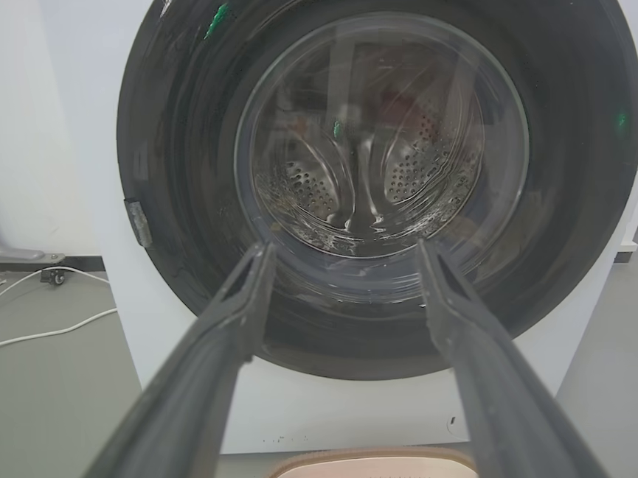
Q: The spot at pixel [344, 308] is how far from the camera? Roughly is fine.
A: 0.44 metres
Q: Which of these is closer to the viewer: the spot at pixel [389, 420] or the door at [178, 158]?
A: the door at [178, 158]
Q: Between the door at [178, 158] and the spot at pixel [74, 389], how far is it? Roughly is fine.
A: 0.66 metres
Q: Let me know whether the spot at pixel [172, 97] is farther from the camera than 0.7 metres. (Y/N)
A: N
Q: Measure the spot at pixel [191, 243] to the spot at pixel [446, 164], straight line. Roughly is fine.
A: 0.29 metres
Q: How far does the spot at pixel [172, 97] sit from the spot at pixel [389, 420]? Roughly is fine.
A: 0.52 metres
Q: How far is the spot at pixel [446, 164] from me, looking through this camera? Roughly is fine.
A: 0.41 metres
